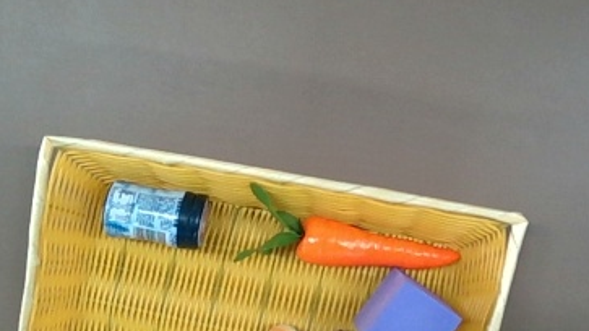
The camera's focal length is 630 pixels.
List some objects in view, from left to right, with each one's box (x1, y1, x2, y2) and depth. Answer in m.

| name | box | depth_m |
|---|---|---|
| blue cylindrical bottle | [104, 182, 208, 248] | 0.509 |
| orange toy carrot | [235, 183, 461, 269] | 0.527 |

